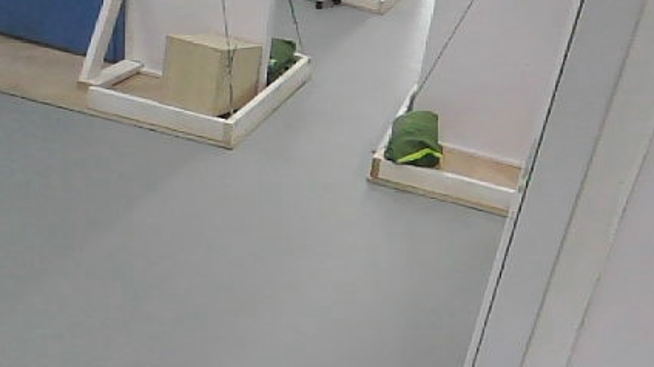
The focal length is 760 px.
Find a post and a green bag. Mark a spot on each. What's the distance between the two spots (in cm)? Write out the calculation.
Post: pixel (585, 165), depth ≈ 45.6 cm
Green bag: pixel (414, 134), depth ≈ 273.2 cm
Difference across the image ≈ 48.3 cm
Depth difference = 273.2 - 45.6 = 227.6 cm
Total distance = √(difference across the image² + depth difference²) = √(48.3² + 227.6²) = 232.7 cm
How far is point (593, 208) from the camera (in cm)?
47.0
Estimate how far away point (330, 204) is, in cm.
250.5
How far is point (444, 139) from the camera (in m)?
3.147
